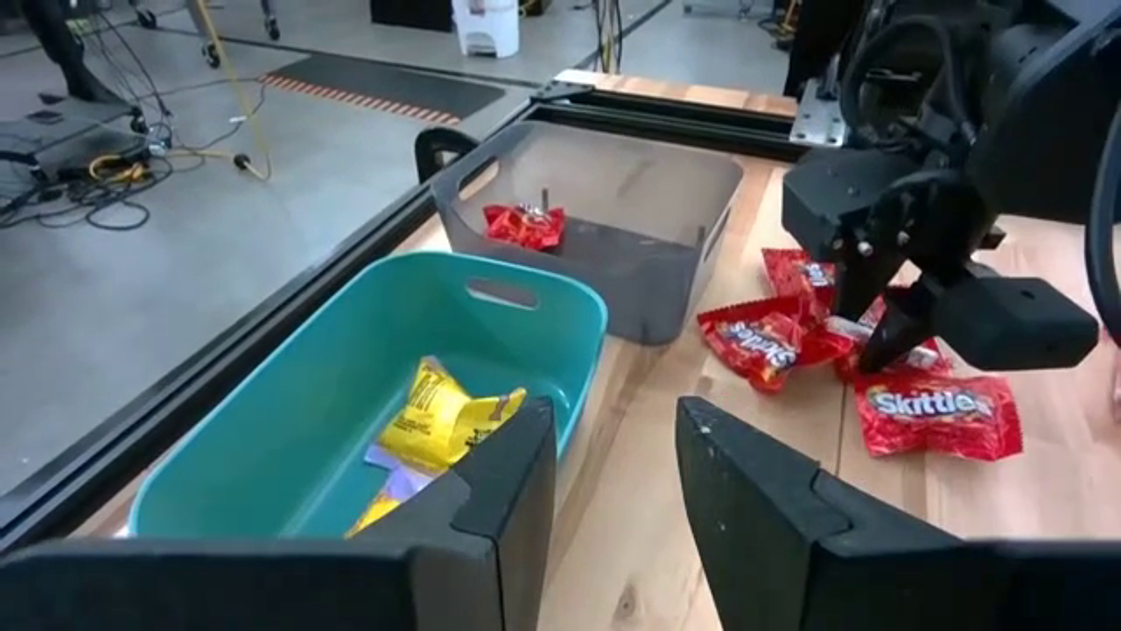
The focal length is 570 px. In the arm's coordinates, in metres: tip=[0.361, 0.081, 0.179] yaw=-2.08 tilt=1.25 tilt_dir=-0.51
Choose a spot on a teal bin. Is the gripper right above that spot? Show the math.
Teal bin: pixel (263, 475)
Spot straight below the gripper: below the image
Gap right in the image ≈ -0.158 m
Gap up in the image ≈ 0.093 m
Image right, in the arm's axes = (cos(yaw), sin(yaw)) = (cos(-2.08), sin(-2.08)) = (-0.487, -0.873)
Image up, in the arm's axes = (-sin(yaw), cos(yaw)) = (0.873, -0.487)
Move = gap right × image right + gap up × image up = -0.158 × (-0.487, -0.873) + 0.093 × (0.873, -0.487) = (0.158, 0.093) m
Target = tip + move = (0.361, 0.081) + (0.158, 0.093) = (0.519, 0.174) m
Distance to move = √(0.158² + 0.093²) = 0.183 m
Lined up (within 0.02 m)? 0.183 ≥ 0.02, so no
